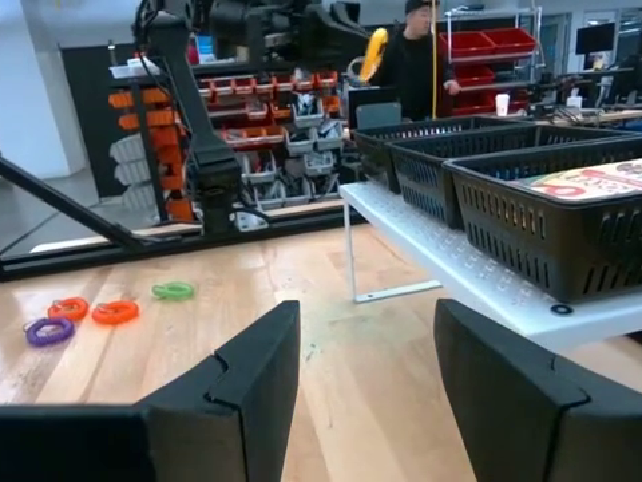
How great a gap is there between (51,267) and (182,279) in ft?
0.802

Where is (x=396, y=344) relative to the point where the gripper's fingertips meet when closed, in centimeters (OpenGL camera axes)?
(6.3, -8.3, -31.7)

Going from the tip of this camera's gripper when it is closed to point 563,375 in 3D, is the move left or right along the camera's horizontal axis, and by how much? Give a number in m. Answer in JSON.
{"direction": "right", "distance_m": 0.026}

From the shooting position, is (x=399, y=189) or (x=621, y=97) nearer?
(x=399, y=189)

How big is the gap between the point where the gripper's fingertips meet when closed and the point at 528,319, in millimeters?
124

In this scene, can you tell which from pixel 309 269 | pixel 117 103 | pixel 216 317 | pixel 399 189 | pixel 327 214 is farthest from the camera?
pixel 117 103

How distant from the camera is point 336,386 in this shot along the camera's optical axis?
14.84 inches

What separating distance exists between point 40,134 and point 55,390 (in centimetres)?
498.1

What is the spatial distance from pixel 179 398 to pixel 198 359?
39.9cm

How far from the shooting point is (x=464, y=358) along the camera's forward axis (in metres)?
0.087

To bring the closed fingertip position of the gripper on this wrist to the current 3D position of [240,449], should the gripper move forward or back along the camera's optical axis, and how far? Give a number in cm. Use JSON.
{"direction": "back", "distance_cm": 5.1}

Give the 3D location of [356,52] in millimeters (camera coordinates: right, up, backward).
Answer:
(35, 187, -432)

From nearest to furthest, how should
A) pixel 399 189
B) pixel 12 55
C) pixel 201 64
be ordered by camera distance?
pixel 399 189 < pixel 201 64 < pixel 12 55

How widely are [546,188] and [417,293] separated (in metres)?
0.309

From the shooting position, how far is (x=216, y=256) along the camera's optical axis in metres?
0.701

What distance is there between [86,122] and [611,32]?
5.004m

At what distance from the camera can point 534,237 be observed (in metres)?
0.204

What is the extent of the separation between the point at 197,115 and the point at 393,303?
44.1 centimetres

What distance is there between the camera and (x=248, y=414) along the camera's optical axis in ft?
0.198

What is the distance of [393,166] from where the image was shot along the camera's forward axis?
38.6 cm

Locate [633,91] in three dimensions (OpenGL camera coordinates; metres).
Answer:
(3.286, 1.569, -4.488)

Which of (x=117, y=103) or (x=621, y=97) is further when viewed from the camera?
(x=621, y=97)

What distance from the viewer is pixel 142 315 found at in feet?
1.755

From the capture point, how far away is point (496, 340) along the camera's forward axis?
79 mm

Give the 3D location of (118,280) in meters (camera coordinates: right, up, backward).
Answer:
(-0.301, -0.059, -0.644)

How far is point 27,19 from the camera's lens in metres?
4.168

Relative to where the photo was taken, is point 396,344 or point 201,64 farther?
point 201,64
